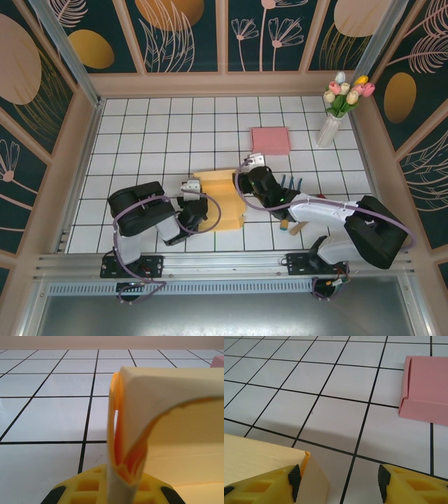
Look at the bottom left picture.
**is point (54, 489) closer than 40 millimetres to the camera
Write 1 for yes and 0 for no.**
0

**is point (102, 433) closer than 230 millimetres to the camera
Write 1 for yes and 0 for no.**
1

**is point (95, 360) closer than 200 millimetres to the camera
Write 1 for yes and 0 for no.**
0

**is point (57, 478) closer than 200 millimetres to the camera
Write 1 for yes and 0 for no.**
1

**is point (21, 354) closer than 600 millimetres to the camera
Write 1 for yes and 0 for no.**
1

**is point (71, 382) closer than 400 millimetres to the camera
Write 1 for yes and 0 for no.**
1

